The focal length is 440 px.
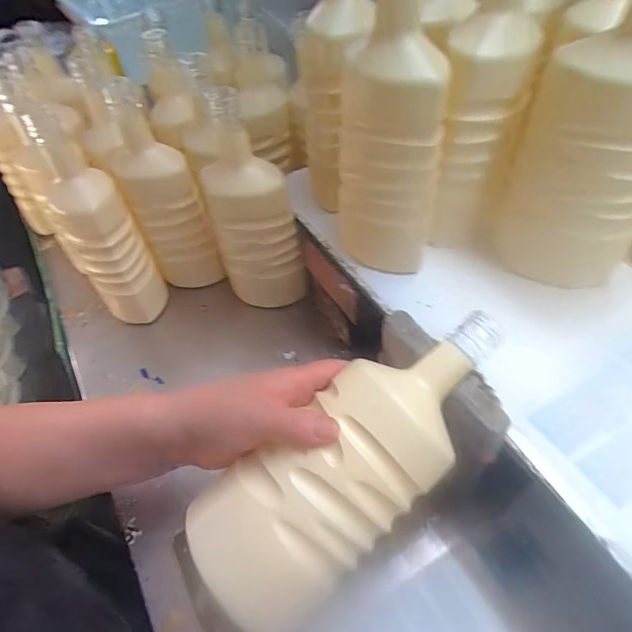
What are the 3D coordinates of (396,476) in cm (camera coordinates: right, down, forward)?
(5.2, 10.3, 28.6)

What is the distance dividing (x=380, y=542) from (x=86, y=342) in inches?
16.17

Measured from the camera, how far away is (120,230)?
0.458 meters

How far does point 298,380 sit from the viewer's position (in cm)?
32.7

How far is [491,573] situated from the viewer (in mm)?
366

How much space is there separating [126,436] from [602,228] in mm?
401

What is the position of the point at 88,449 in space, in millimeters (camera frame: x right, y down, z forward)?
(-169, 99, 329)

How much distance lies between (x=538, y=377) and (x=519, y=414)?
4.3 cm

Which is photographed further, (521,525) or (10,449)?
(521,525)

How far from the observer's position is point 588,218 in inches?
13.96

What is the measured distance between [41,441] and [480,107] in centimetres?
42.5

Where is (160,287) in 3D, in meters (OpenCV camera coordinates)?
(-0.200, -0.037, 0.572)

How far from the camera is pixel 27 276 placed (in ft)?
3.249

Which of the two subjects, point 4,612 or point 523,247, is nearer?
point 4,612

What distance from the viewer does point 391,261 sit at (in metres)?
0.422

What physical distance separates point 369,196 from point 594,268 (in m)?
0.205

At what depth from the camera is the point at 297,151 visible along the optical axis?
0.612 metres

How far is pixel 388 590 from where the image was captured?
0.363m

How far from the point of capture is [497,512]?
1.247ft

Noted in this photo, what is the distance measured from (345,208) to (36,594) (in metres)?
0.366

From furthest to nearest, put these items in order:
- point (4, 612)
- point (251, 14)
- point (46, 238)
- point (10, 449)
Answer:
point (46, 238), point (251, 14), point (10, 449), point (4, 612)

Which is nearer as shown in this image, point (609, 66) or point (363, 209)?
point (609, 66)

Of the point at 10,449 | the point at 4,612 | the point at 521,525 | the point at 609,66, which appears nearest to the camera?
the point at 4,612
